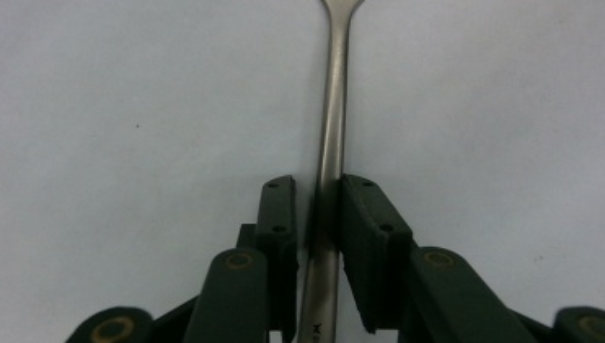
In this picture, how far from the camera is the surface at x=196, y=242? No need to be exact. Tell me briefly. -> Around 0.11 m.
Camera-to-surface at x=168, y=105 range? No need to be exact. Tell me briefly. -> About 0.10 m from the camera.
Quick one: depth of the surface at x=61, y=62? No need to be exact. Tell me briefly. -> Roughly 0.10 m.
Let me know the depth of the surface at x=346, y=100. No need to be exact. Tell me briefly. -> 0.10 m or so.
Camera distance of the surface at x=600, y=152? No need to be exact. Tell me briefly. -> The depth is 0.11 m.
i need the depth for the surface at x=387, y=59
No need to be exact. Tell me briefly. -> The camera is 0.10 m from the surface at x=387, y=59.
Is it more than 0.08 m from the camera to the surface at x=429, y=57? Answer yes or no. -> yes
